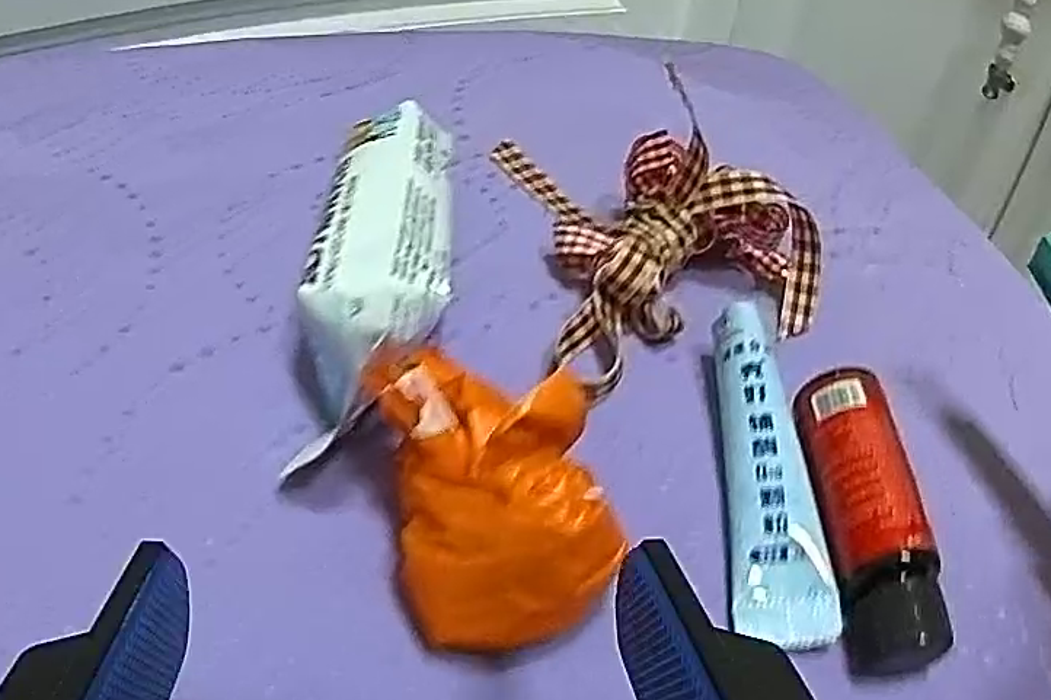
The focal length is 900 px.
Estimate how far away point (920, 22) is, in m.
0.601
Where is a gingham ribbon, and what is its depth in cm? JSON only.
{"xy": [689, 208], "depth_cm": 24.2}
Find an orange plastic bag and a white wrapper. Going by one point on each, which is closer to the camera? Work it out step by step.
Orange plastic bag: pixel (511, 537), depth ≈ 15.3 cm
White wrapper: pixel (373, 287), depth ≈ 20.4 cm
Comparison: 15.3 < 20.4
Closer: orange plastic bag
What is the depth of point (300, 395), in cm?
21.4
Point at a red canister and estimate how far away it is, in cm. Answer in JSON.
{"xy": [875, 517], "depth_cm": 17.0}
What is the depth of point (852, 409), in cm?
18.9
